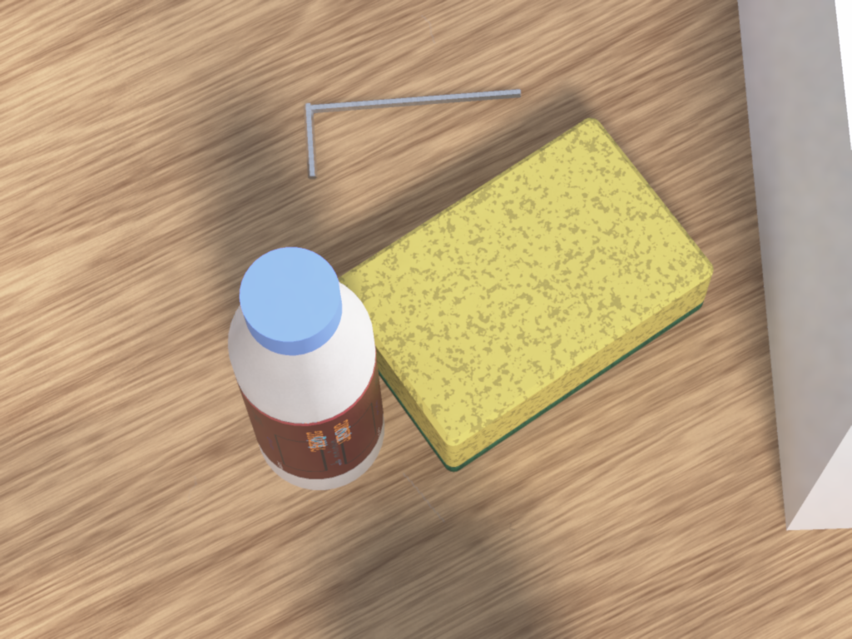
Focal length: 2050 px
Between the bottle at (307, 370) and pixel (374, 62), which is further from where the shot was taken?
pixel (374, 62)
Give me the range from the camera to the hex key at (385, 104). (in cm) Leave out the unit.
78.2
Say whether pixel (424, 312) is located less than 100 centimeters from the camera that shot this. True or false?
true
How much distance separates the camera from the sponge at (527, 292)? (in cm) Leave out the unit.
71.9
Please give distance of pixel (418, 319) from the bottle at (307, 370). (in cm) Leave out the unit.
9.6
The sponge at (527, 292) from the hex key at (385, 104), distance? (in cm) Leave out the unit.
10.9
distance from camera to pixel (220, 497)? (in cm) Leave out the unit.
73.4
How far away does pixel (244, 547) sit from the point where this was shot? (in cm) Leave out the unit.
72.8
